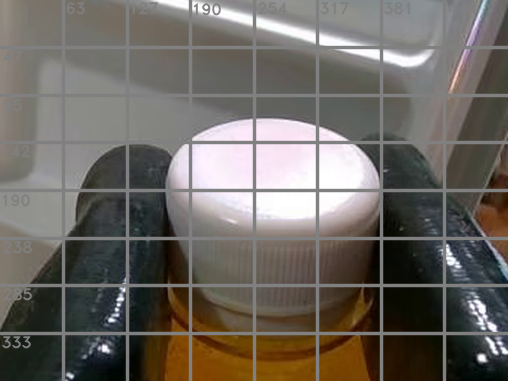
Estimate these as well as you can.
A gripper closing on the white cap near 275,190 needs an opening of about 2.6cm.
